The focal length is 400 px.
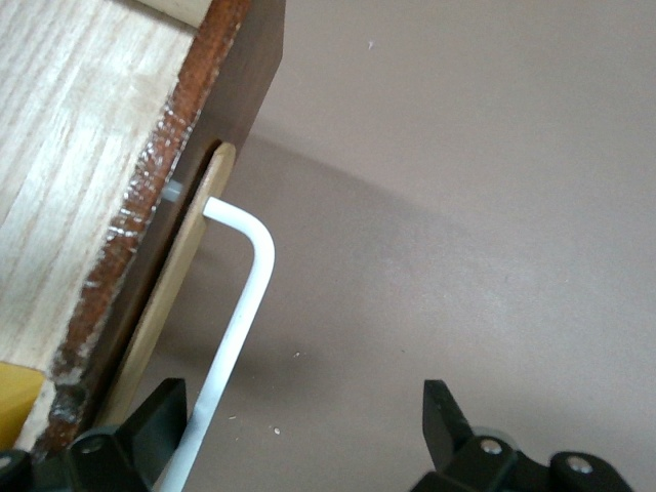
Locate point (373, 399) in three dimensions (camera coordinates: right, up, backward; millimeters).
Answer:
(30, -106, -282)

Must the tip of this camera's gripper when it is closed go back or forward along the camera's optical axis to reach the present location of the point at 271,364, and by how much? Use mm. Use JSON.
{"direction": "forward", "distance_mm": 114}

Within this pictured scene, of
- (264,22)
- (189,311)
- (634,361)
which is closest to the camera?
(264,22)

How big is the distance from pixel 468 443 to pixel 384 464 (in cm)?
19.9

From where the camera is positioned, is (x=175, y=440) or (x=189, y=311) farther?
(x=189, y=311)

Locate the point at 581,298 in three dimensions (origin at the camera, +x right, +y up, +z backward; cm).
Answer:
(19.0, -3.7, -29.9)

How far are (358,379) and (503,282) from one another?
0.425 feet

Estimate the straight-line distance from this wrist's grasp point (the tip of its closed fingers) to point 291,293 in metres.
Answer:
0.12

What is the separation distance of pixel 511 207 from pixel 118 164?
263 millimetres

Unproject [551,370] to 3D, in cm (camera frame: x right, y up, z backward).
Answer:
(16.4, -8.9, -29.3)

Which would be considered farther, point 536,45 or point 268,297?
point 536,45

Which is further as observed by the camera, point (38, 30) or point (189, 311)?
point (189, 311)

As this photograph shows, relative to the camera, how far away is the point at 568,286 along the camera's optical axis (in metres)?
0.30

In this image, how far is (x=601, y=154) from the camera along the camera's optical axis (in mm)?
309

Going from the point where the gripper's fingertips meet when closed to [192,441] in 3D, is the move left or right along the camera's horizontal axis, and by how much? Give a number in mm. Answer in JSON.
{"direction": "left", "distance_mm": 37}

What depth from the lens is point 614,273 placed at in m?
0.30

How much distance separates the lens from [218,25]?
0.11 m

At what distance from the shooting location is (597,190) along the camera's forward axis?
0.31 m

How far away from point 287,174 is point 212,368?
180 millimetres

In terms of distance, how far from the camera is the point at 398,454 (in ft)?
0.92

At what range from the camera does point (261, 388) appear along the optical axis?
0.907ft

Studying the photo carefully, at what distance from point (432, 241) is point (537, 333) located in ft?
0.34

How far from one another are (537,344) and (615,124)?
18.5 centimetres

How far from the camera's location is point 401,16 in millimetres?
304

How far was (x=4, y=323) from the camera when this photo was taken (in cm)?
16.9

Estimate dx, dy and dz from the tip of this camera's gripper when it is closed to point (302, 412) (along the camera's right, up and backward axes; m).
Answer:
(-0.010, -0.051, -0.113)

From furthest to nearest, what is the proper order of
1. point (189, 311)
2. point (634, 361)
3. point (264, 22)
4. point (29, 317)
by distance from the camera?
point (634, 361) > point (189, 311) > point (29, 317) > point (264, 22)
